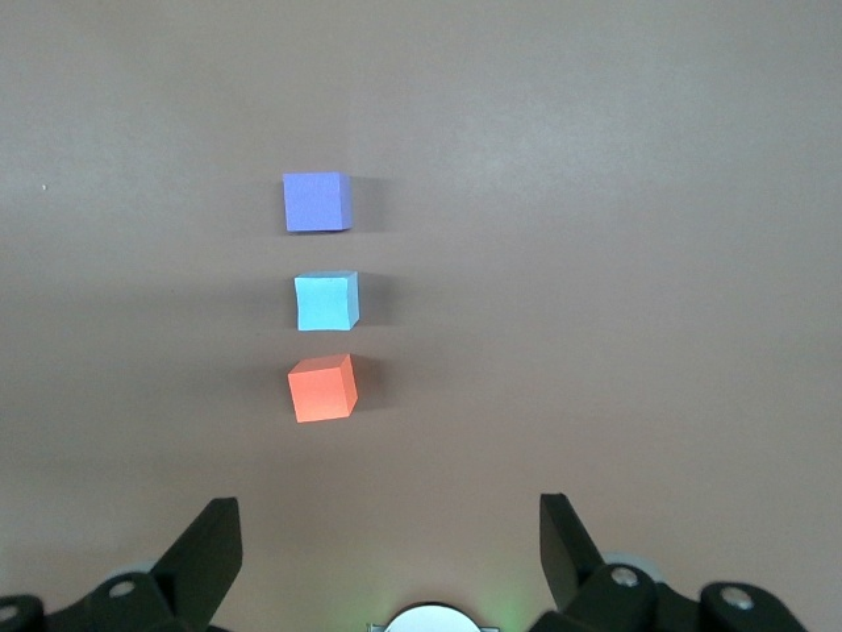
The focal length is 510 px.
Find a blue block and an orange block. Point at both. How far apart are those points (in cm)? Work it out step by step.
Blue block: pixel (317, 198), depth ~ 52.8 cm
Orange block: pixel (322, 385), depth ~ 57.9 cm
Gap in the image plane ~ 20.1 cm
Depth gap = 57.9 - 52.8 = 5.1 cm
Distance = sqrt(gap in the image plane**2 + depth gap**2) = sqrt(20.1**2 + 5.1**2) = 20.7 cm
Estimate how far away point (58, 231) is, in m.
0.614
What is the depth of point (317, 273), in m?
0.604
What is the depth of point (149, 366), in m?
0.650
